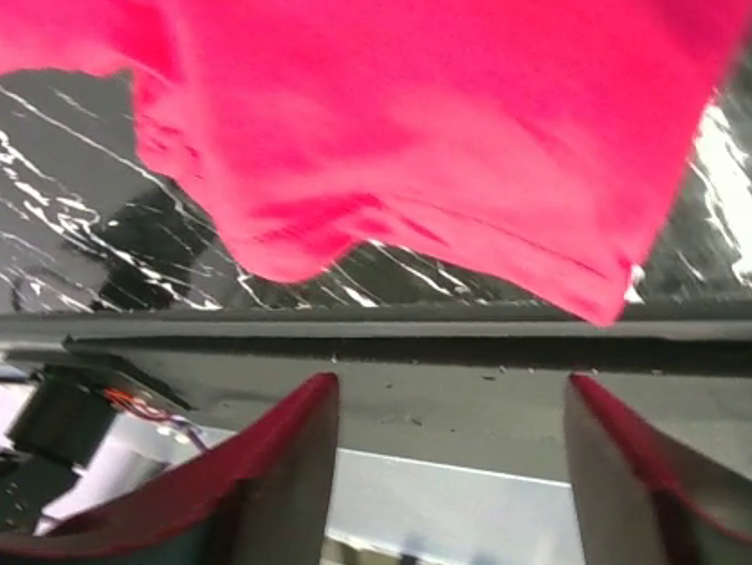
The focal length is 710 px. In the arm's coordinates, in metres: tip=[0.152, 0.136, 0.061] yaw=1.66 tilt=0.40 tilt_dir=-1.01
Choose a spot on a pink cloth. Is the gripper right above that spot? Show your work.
Pink cloth: pixel (457, 60)
Going straight down, the gripper lands at: (527, 196)
Offset right in the picture: about -0.016 m
Offset up in the picture: about 0.043 m
Picture right, in the arm's axes = (cos(yaw), sin(yaw)) = (cos(1.66), sin(1.66)) = (-0.089, 0.996)
Picture up, in the arm's axes = (-sin(yaw), cos(yaw)) = (-0.996, -0.089)
Move = offset right * picture right + offset up * picture up = -0.016 * (-0.089, 0.996) + 0.043 * (-0.996, -0.089) = (-0.041, -0.020) m
Goal = tip + move = (0.152, 0.136) + (-0.041, -0.020) = (0.111, 0.116) m
Distance to move = sqrt((-0.041)^2 + (-0.020)^2) = 0.046 m
Lined up (within 0.02 m)? 0.046 >= 0.02, so no
